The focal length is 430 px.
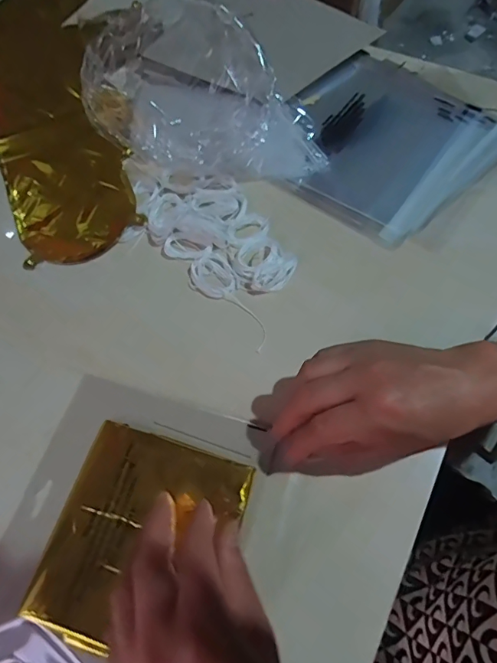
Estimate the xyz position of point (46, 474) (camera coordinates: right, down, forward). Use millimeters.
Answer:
(-152, 107, 326)

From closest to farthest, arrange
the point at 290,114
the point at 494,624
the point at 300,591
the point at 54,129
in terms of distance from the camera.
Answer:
the point at 494,624
the point at 300,591
the point at 290,114
the point at 54,129

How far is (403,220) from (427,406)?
0.218 meters

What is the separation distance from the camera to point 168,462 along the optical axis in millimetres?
323

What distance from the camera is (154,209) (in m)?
0.433

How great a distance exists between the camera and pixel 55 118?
515mm

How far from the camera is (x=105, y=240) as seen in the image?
1.370 feet

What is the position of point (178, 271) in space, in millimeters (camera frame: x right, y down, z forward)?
(-65, -56, 404)

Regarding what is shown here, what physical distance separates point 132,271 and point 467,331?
0.304 m

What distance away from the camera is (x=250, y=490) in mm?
314

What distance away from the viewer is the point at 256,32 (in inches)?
23.05

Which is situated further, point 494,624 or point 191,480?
point 191,480

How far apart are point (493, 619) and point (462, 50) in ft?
7.323

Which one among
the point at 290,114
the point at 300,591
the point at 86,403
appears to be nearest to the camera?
the point at 300,591

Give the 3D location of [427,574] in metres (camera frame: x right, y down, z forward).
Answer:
(0.140, 0.190, 0.342)

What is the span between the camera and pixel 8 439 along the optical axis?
34.1 centimetres

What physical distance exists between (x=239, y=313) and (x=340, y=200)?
16.3cm

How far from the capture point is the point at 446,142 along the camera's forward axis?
469 millimetres

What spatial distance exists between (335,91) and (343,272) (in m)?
0.259

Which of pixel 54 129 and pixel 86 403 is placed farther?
pixel 54 129

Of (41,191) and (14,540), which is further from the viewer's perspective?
(41,191)

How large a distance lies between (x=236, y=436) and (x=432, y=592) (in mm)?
181

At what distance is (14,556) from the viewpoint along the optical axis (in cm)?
30.5
